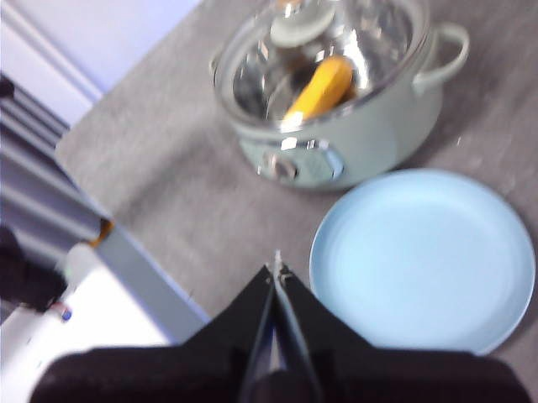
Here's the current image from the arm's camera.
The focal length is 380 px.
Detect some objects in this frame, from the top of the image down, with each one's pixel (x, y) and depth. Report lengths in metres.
- silver metal pot: [401, 62]; 0.343 m
- glass pot lid: [292, 65]; 0.504 m
- yellow banana: [332, 79]; 0.446 m
- light blue plate: [410, 259]; 0.383 m

